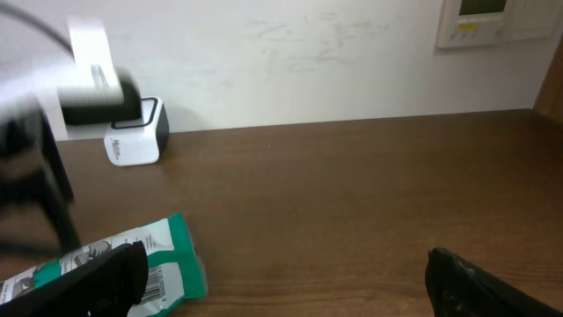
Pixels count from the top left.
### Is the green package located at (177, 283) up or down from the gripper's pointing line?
down

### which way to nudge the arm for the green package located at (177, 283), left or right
left

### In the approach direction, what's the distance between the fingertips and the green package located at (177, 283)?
~0.125 metres

